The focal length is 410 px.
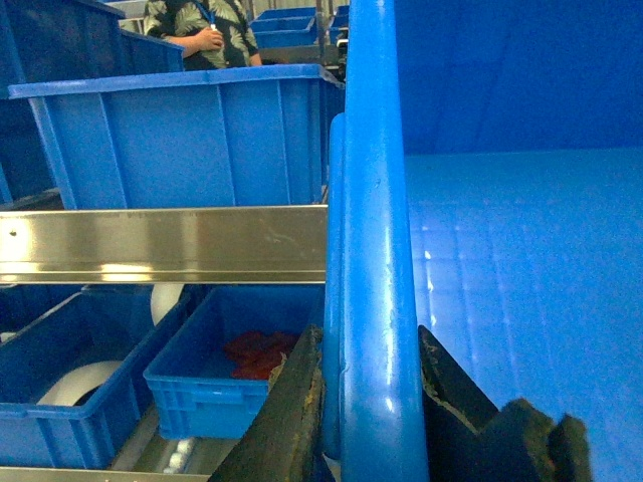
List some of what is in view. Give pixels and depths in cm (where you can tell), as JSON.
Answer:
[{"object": "metal rail", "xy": [161, 243]}, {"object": "small bin", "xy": [226, 362], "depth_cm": 109.4}]

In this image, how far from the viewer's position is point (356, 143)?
105 mm

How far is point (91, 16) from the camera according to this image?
0.769 metres

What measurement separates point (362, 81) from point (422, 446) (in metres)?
0.095

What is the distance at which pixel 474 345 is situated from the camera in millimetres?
232

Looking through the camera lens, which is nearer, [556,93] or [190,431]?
[556,93]

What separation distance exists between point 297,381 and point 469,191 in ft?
0.768

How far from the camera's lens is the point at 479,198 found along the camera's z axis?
10.82 inches

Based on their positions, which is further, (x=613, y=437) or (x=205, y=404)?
(x=205, y=404)

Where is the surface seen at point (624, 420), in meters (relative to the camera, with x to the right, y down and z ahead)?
(0.151, 0.088, 0.208)

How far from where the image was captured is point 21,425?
2.484 feet

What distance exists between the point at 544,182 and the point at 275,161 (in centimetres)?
28.9

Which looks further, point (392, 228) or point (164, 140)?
point (164, 140)

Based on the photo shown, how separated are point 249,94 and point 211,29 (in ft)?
5.528

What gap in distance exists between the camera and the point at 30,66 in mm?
649

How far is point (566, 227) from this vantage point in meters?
0.262

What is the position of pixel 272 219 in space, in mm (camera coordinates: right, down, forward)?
(-69, -36, 477)

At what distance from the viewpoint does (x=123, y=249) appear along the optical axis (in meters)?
0.520
